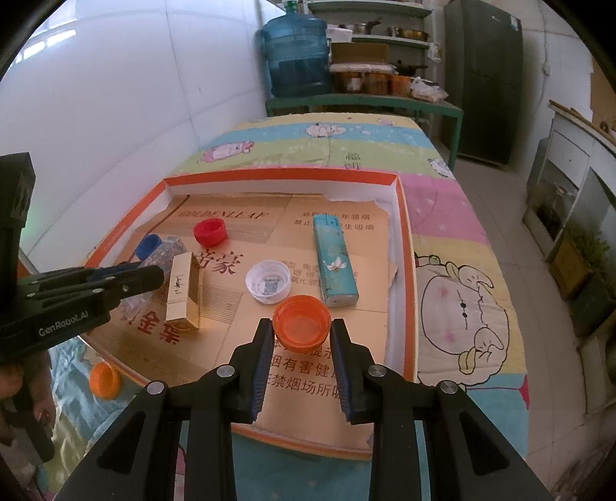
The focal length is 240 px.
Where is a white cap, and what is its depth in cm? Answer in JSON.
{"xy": [268, 279], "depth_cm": 16.2}
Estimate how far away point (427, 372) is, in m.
0.117
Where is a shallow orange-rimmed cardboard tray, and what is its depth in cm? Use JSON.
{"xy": [296, 421], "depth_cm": 10.8}
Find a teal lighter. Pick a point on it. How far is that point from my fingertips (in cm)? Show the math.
Where the fingertips would meet: at (305, 329), depth: about 12.9 cm
Teal lighter: at (338, 288), depth: about 14.9 cm
Forward = object depth - fingertip depth = 14.9 - 12.9 = 2.0 cm
Right of the fingertips: about 2.1 cm
Down from the fingertips: about -2.1 cm
Total distance = sqrt(forward^2 + right^2 + down^2) = sqrt(2.0^2 + 2.1^2 + (-2.1)^2) = 3.6 cm
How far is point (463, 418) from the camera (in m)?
0.050
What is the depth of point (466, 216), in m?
0.209
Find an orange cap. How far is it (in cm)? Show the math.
Position in the image: (302, 320)
Edges: (286, 297), (317, 347)
Apparent size = sqrt((317 - 286)^2 + (347 - 297)^2) = 59 px
Actual size: about 3.1 cm
Distance from the camera = focal length * actual size / apparent size = 240 * 3.1 / 59 = 12.6 cm
